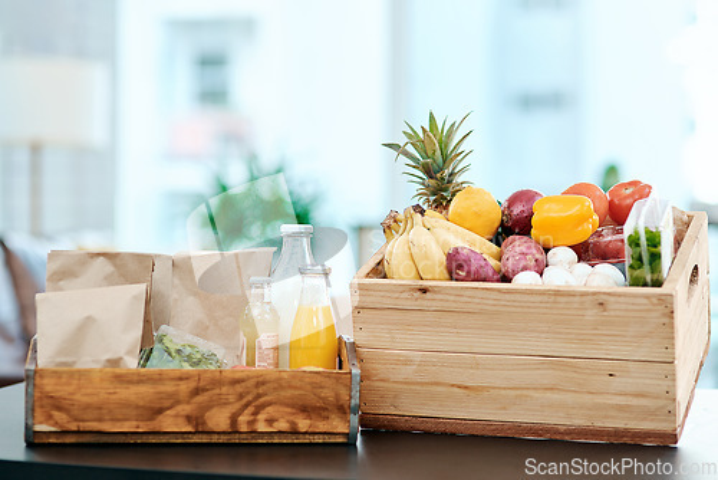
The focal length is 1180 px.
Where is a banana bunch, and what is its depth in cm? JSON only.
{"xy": [427, 245], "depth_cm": 178.6}
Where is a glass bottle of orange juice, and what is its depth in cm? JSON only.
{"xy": [313, 322], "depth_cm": 174.2}
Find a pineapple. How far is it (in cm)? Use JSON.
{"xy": [434, 163], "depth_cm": 195.2}
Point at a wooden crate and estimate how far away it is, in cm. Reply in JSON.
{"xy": [533, 354], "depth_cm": 168.8}
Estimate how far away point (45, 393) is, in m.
1.662
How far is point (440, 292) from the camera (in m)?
1.707
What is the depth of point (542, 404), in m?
1.695
